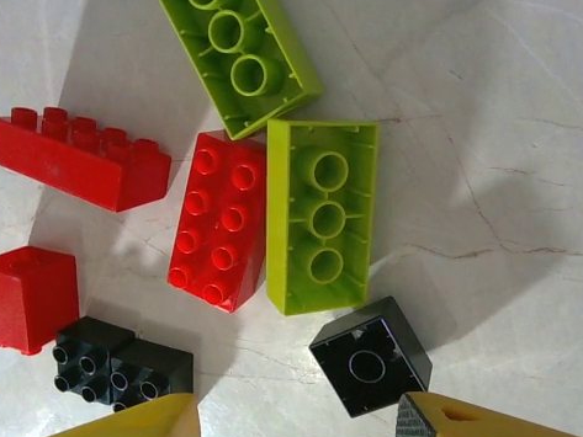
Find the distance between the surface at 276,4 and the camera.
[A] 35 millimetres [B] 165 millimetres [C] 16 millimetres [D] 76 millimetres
B
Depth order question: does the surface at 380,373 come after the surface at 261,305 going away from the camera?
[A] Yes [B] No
B
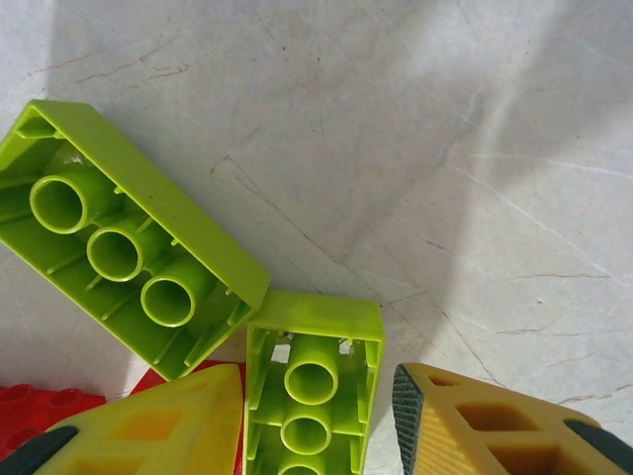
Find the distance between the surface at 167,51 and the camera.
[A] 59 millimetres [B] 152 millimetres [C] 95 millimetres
C
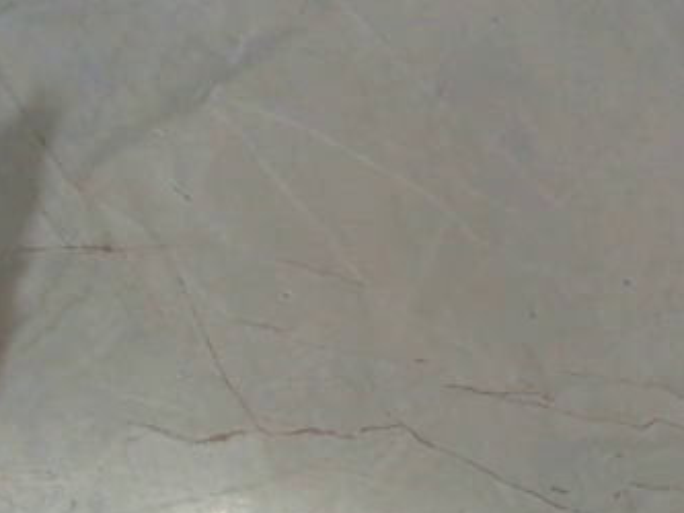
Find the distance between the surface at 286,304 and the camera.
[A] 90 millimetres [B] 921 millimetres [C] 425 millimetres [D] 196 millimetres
D
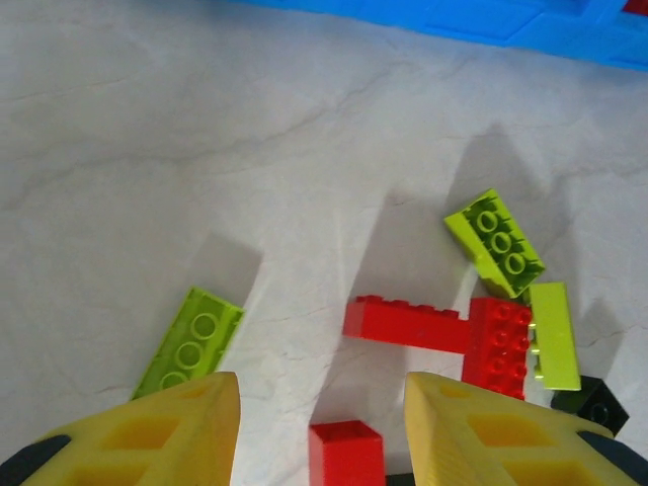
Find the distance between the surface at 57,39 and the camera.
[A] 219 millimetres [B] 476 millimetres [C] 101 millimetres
A
